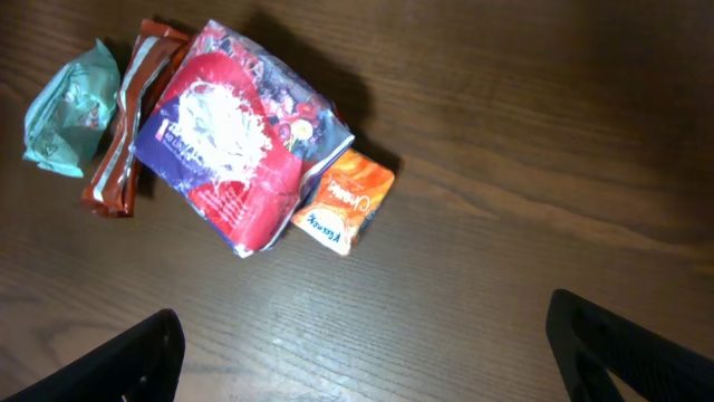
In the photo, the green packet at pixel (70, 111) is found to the left of the gripper.
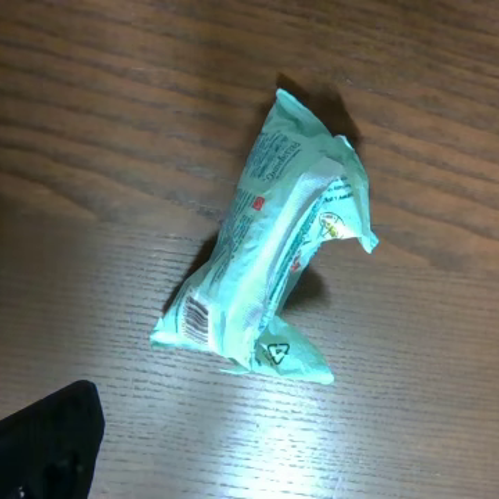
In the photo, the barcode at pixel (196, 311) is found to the left of the gripper.
